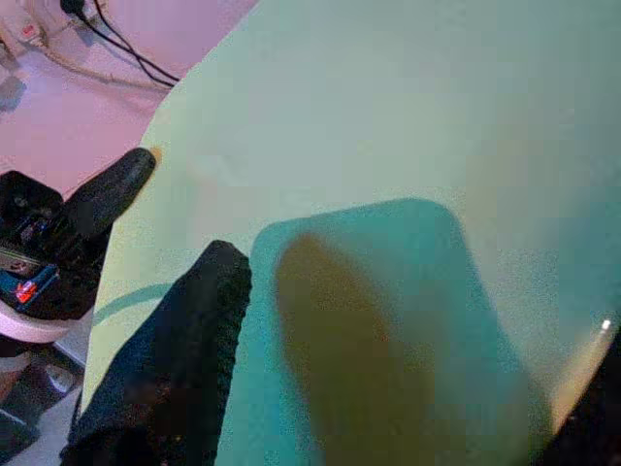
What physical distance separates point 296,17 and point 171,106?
0.08 m

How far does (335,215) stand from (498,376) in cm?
6.2

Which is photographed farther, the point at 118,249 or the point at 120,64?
the point at 120,64

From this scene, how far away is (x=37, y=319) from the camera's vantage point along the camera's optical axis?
20.7 cm

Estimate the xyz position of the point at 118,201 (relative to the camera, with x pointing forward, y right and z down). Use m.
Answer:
(0.205, -0.102, -0.014)

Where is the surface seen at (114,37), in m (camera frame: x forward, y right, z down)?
(0.598, -0.305, -0.294)

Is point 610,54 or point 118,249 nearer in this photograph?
point 610,54

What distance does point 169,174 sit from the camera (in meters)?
0.20

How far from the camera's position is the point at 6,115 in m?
0.59

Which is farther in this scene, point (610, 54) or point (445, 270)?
point (610, 54)

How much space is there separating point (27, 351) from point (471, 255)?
0.26m

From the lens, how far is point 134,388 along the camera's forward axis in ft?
0.20

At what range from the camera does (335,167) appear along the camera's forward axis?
0.13m

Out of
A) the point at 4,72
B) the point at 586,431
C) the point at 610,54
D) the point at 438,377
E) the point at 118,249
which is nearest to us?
the point at 586,431

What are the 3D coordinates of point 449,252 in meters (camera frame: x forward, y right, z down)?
(0.092, 0.033, 0.006)

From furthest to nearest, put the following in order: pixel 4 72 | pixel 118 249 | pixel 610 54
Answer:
pixel 4 72
pixel 118 249
pixel 610 54

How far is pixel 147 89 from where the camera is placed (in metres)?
0.65

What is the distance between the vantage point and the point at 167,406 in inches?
2.37

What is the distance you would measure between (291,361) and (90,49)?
67.2cm

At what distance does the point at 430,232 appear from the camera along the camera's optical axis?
0.10 m

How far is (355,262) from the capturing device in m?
0.11
